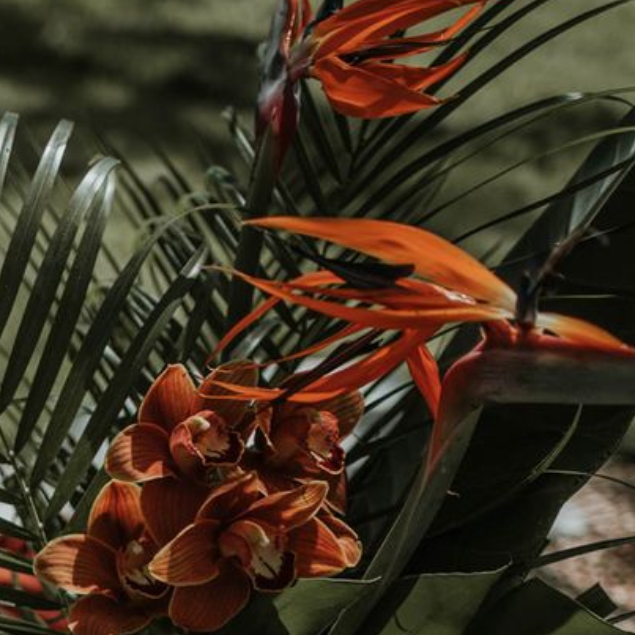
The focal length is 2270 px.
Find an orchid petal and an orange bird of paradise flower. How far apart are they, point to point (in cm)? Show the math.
Orchid petal: pixel (211, 601), depth ≈ 94.0 cm
Orange bird of paradise flower: pixel (413, 304), depth ≈ 86.0 cm
Difference in the image plane ≈ 13.7 cm
Depth difference = 94.0 - 86.0 = 8.0 cm
Distance = √(difference in the image plane² + depth difference²) = √(13.7² + 8.0²) = 15.9 cm
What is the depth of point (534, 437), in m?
1.04
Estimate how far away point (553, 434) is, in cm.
104.4
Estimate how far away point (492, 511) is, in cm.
105.1
